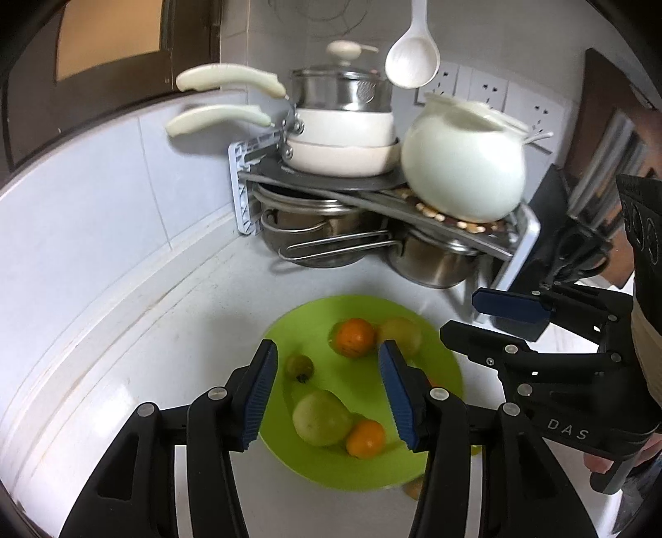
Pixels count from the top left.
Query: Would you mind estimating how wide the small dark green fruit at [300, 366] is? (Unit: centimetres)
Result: Roughly 2.8 cm.
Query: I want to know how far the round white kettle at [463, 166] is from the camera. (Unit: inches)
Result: Roughly 7.8 in.
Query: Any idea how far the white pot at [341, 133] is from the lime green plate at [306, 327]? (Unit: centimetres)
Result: Roughly 23.1 cm.
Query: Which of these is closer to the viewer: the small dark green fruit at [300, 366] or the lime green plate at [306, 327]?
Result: The small dark green fruit.
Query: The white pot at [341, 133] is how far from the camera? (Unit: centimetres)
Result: Roughly 26.3 cm.
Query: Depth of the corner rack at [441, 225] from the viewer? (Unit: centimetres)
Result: Roughly 25.1 cm.
